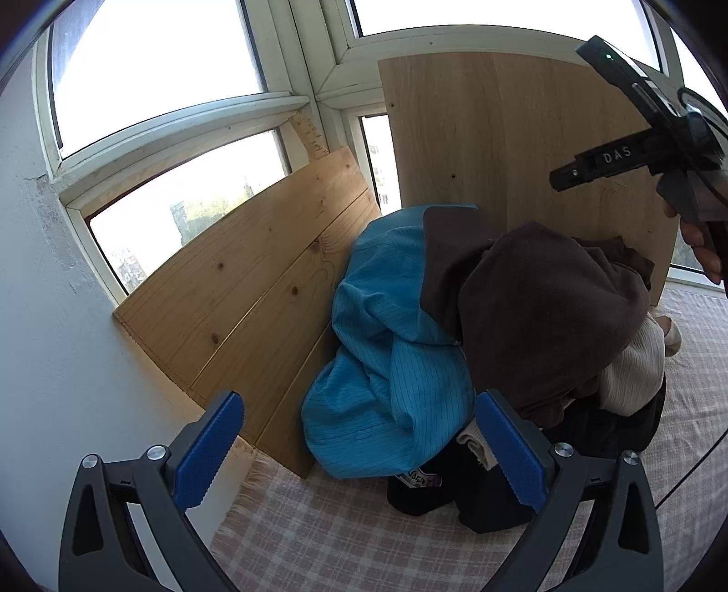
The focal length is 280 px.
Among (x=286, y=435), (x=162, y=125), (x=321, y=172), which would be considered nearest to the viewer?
(x=162, y=125)

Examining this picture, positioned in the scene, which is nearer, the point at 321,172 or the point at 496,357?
the point at 496,357

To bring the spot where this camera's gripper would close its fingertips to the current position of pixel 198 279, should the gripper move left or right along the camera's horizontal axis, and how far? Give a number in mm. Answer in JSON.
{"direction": "left", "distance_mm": 125}

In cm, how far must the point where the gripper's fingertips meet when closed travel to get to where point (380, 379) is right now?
12.4

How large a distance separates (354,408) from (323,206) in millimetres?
238

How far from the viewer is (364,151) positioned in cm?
42.6

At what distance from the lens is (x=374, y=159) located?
0.444 m

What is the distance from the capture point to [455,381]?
0.697 feet

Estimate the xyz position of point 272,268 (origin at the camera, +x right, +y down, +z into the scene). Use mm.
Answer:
(-82, -38, 257)

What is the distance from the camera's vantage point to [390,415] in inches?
8.77

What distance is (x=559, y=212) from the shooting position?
0.300m

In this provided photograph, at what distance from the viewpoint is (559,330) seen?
0.467 feet

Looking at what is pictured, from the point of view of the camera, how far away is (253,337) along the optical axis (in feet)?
0.758

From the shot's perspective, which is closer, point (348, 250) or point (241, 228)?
point (241, 228)

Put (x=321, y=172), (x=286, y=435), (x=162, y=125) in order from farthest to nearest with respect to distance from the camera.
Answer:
(x=321, y=172) → (x=286, y=435) → (x=162, y=125)

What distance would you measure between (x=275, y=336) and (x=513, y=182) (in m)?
0.349

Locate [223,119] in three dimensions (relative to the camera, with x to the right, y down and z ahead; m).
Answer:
(-0.138, -0.191, 0.214)

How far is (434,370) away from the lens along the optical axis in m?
0.220

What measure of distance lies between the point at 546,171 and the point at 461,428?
1.095 feet

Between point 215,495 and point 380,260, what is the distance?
1.034 feet

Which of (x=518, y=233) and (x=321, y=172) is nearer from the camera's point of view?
(x=518, y=233)

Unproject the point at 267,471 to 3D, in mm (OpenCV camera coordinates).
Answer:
(-102, 184, 265)

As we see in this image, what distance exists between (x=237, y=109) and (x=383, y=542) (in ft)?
1.485

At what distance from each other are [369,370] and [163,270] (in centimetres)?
20.1

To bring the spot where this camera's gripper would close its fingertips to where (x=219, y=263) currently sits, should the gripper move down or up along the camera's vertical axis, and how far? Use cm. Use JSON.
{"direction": "up", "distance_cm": 7.2}

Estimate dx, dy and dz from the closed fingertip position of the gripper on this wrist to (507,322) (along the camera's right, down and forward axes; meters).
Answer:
(0.094, -0.025, 0.029)

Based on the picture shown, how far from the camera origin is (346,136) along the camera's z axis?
0.397m
